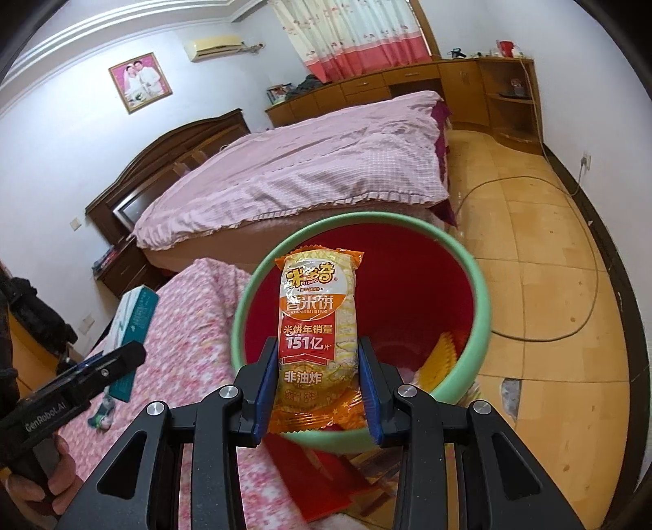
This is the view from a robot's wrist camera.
Distance of the yellow ridged wrapper at <442, 359> from the lens, in inches? 10.7
Please report the distance between the lens and the surface at <316, 111>. I need it in inches. 102.5
Please verify whether the lens is less than 30 inches from the surface at <215, 283>. Write 1 for yes and 0 for no. 1
Range to the surface at <256, 288>, in inches? 10.9
Quick check: how far is the yellow ridged wrapper at <442, 359> from the yellow-and-orange snack packet at <318, 326>, in inches? 9.2
Estimate how far from the lens the yellow-and-orange snack packet at <318, 326> is. I need it in inches. 4.3
Say the depth of the surface at <197, 91>. I need it in inches. 77.8
How much distance separates the camera from the surface at <107, 323>, in inches? 61.0
